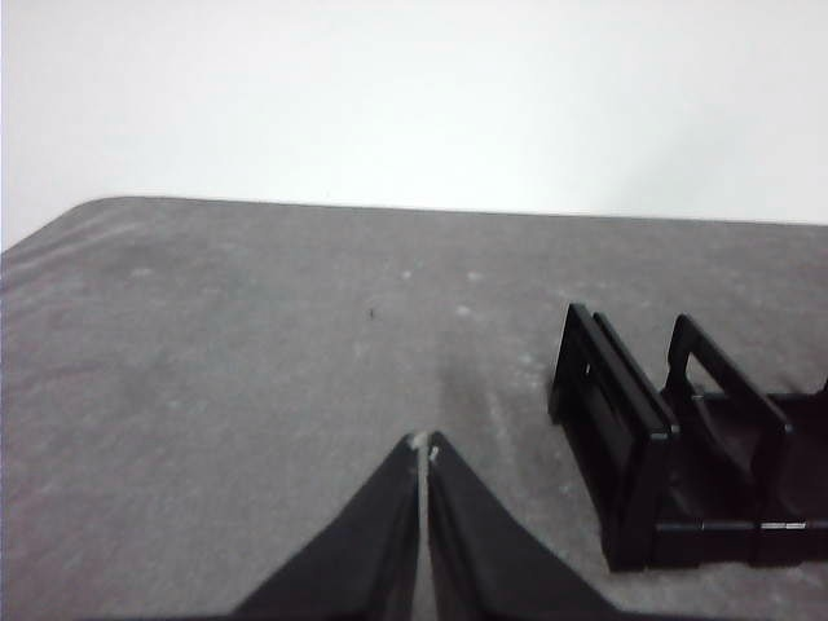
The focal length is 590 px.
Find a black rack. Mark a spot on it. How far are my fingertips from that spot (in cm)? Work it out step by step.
Where the fingertips would meet: at (428, 452), depth ≈ 12.3 cm
Black rack: at (700, 478), depth ≈ 32.5 cm
Ahead = object depth - fingertip depth = 32.5 - 12.3 = 20.2 cm
Right of the fingertips ≈ 15.1 cm
Down from the fingertips ≈ 6.2 cm
Distance = √(ahead² + right² + down²) = √(20.2² + 15.1² + 6.2²) = 26.0 cm
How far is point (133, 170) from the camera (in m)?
0.704
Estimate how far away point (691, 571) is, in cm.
27.7
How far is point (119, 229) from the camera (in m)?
0.620
